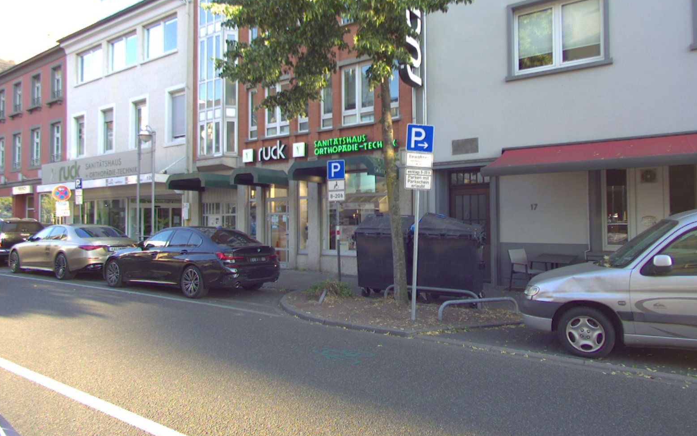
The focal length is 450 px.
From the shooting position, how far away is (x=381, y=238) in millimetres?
8669

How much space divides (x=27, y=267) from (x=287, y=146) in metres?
8.42

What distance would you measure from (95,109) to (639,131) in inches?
818

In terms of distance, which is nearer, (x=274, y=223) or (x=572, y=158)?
(x=572, y=158)

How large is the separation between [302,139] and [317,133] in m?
0.61

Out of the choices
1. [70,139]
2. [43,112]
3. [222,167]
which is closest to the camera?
[222,167]

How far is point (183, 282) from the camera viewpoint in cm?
902

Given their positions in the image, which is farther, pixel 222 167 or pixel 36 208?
pixel 36 208

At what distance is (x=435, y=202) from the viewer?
1091cm

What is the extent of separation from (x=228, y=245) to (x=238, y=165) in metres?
6.12

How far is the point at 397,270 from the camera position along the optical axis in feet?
28.3

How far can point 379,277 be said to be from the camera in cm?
872

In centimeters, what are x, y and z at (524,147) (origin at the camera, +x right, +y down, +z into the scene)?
(382, -148, 958)

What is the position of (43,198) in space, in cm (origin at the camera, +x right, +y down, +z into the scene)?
(-1592, -99, 2334)

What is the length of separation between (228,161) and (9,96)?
63.6 ft

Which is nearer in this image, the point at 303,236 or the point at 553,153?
the point at 553,153

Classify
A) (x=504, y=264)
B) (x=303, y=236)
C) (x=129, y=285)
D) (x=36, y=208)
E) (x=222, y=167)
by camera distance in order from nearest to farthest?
(x=504, y=264), (x=129, y=285), (x=303, y=236), (x=222, y=167), (x=36, y=208)

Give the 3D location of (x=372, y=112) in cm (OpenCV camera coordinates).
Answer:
(65, -278, 1200)

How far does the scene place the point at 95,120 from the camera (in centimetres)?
2000

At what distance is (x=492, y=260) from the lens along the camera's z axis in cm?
1005

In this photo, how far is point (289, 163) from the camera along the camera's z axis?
13.4m

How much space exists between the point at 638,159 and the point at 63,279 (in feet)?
43.8

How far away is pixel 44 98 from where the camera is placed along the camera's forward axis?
2285cm
